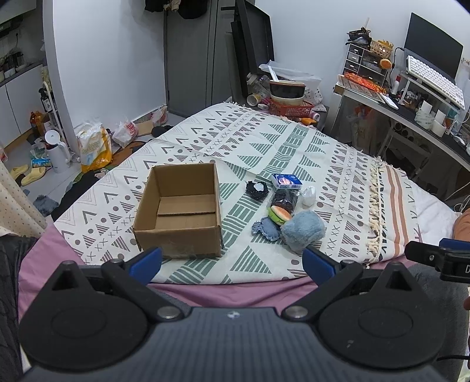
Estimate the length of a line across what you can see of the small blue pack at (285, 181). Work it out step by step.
True size ~ 7.9 cm
Edge pixels: (271, 181), (301, 182)
Size in the image = sqrt((301 - 271)**2 + (182 - 181)**2) = 30 px
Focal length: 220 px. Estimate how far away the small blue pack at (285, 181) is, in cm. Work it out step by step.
Distance = focal length * true size / size in the image = 220 * 7.9 / 30 = 57.9 cm
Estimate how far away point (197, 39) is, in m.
1.278
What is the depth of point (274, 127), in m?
0.812
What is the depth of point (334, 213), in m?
0.517
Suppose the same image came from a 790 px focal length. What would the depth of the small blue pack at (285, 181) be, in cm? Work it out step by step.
Distance = focal length * true size / size in the image = 790 * 7.9 / 30 = 208.0 cm
